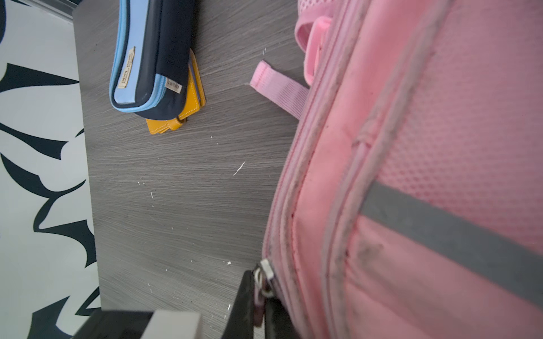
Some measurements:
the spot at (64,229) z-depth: 469 millimetres
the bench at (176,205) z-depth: 287 millimetres
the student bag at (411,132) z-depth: 58 millimetres
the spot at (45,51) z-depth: 448 millimetres
